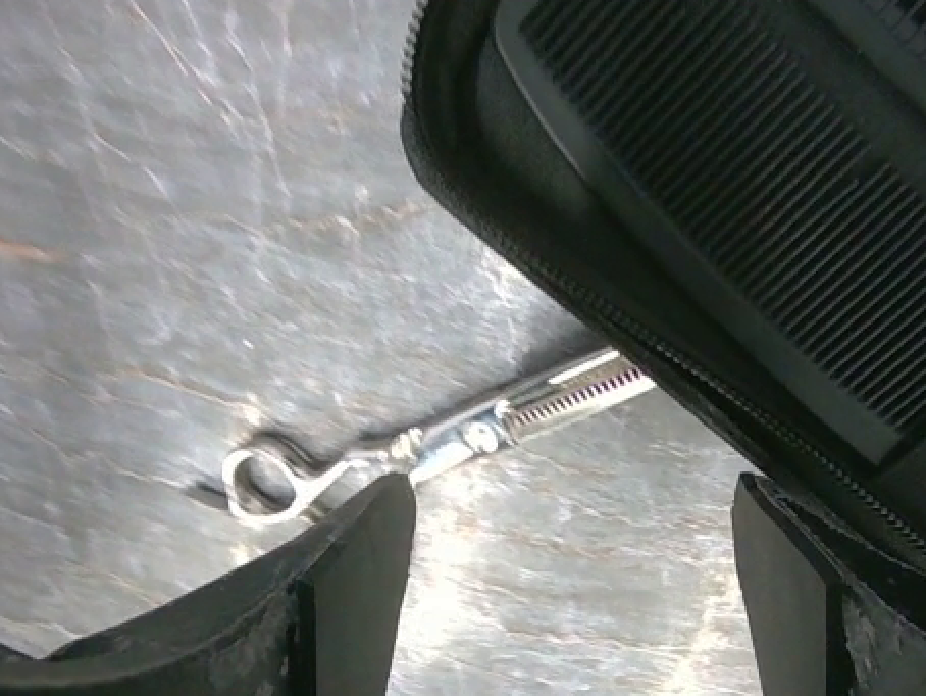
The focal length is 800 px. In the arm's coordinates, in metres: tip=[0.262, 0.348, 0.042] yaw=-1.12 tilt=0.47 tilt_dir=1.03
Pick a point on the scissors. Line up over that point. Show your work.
Scissors: pixel (594, 382)
Where the gripper would land: (611, 413)
Gap right in the image ≈ -0.003 m
Gap up in the image ≈ 0.007 m
Image right, in the arm's axes = (cos(yaw), sin(yaw)) = (cos(-1.12), sin(-1.12)) = (0.436, -0.900)
Image up, in the arm's axes = (-sin(yaw), cos(yaw)) = (0.900, 0.436)
Move = gap right × image right + gap up × image up = -0.003 × (0.436, -0.900) + 0.007 × (0.900, 0.436) = (0.005, 0.006) m
New position = tip + move = (0.262, 0.348) + (0.005, 0.006) = (0.267, 0.354) m
Length of the move = √(0.005² + 0.006²) = 0.008 m
Lined up before moving (within 0.02 m)? 0.008 < 0.02, so yes
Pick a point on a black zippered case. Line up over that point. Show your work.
Black zippered case: pixel (876, 162)
Where the gripper would land: (611, 413)
Gap right in the image ≈ 0.045 m
Gap up in the image ≈ 0.061 m
Image right, in the arm's axes = (cos(yaw), sin(yaw)) = (cos(-1.12), sin(-1.12)) = (0.436, -0.900)
Image up, in the arm's axes = (-sin(yaw), cos(yaw)) = (0.900, 0.436)
Move = gap right × image right + gap up × image up = 0.045 × (0.436, -0.900) + 0.061 × (0.900, 0.436) = (0.075, -0.014) m
New position = tip + move = (0.262, 0.348) + (0.075, -0.014) = (0.337, 0.334) m
Length of the move = √(0.075² + (-0.014)²) = 0.076 m
Lined up before moving (within 0.02 m)? 0.076 ≥ 0.02, so no
